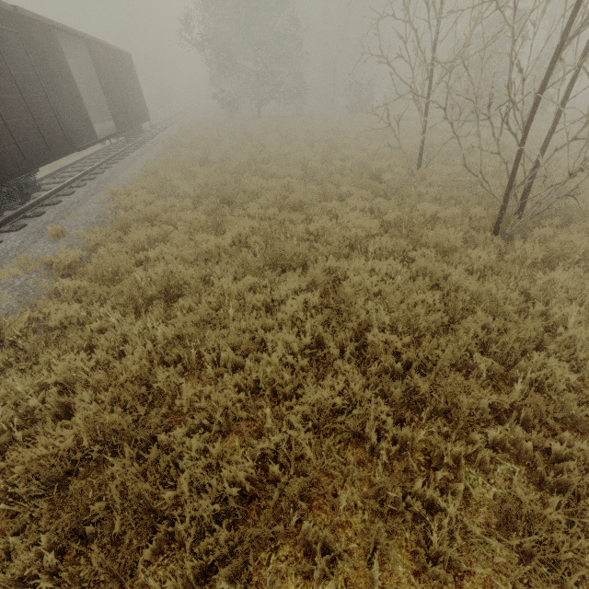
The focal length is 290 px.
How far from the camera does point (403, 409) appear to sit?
3.16 meters

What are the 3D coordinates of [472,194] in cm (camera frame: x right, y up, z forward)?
(525, 295, 869)

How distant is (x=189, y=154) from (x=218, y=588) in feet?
60.8

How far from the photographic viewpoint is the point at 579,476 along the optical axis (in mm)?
2508

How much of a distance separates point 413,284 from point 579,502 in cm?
330

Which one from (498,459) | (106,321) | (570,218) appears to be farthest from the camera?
(570,218)

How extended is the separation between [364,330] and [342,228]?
3.77m

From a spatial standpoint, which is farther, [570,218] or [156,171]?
[156,171]

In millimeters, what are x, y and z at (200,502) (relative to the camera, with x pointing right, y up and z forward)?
(-796, -1751, 2484)

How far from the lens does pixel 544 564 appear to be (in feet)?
7.79

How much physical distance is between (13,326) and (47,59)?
9.93m

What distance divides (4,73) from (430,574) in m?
12.5

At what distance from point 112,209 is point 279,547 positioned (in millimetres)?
9796

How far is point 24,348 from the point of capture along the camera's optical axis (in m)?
4.29

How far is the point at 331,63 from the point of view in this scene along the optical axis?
29.9 m

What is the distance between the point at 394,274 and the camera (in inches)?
219

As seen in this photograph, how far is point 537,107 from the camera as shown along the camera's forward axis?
5.46m

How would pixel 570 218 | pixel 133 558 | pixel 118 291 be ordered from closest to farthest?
pixel 133 558, pixel 118 291, pixel 570 218

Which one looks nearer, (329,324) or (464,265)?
(329,324)

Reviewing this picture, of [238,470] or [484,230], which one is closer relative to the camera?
[238,470]

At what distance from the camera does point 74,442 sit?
9.49 ft

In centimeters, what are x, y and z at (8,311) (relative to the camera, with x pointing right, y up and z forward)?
(-482, -29, 497)

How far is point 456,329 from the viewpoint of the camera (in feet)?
13.5
